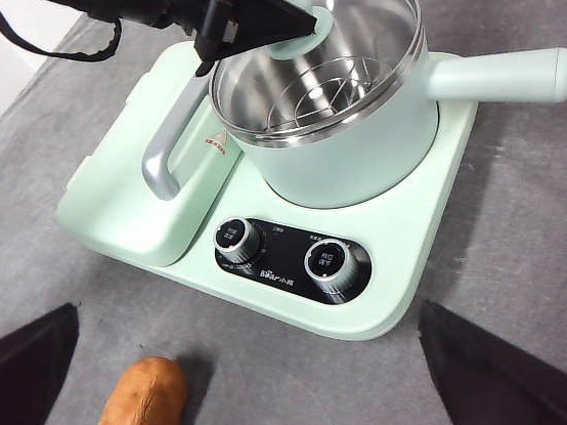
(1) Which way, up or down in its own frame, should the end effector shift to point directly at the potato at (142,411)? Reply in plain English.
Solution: In the gripper's own frame, pointing straight at the potato at (142,411) requires the gripper to move down.
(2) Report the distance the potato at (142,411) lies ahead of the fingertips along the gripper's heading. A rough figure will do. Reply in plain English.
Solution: The gripper's remaining advance to be level with the potato at (142,411) is 16 cm.
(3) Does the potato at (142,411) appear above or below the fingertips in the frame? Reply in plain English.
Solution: The potato at (142,411) appears below the fingertips in the frame.
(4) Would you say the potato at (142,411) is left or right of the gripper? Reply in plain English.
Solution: The side of the gripper that the potato at (142,411) is on is the left.
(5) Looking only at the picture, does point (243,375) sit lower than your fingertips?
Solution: Yes.
